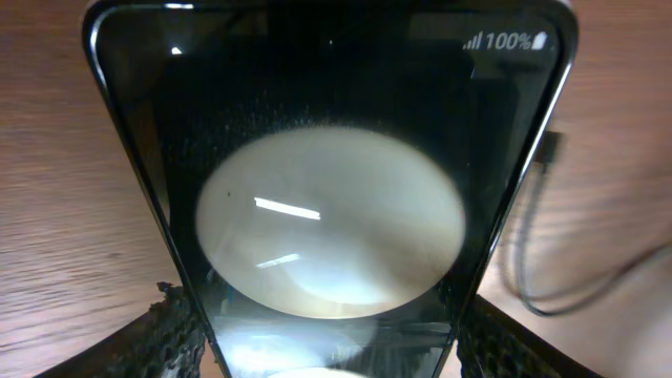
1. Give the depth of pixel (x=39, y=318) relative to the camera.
6 in from the camera.
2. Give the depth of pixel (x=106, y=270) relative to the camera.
6 in from the camera.
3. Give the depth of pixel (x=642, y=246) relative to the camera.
11 in from the camera.
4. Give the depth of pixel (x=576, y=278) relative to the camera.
10 in from the camera.
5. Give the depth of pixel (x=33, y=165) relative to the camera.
5 in from the camera.
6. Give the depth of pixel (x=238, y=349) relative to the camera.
4 in from the camera.
